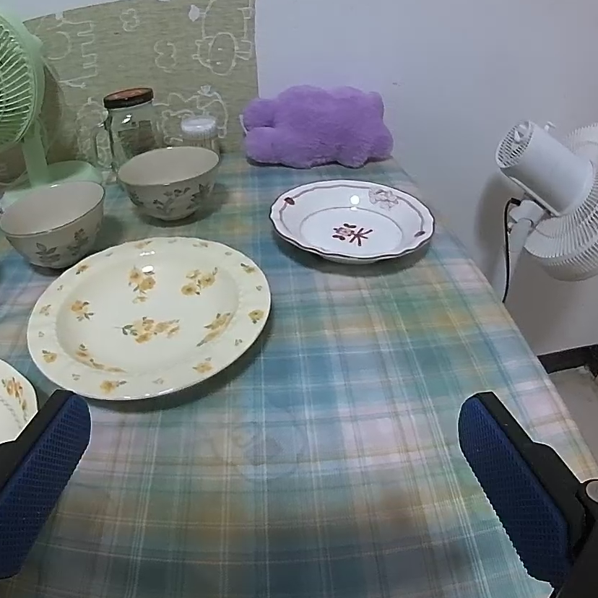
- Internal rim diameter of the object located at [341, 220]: 0.159 meters
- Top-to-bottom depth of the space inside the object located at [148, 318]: 0.028 meters
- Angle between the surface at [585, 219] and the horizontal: 62°
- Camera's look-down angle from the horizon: 39°
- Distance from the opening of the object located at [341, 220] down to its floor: 0.027 meters
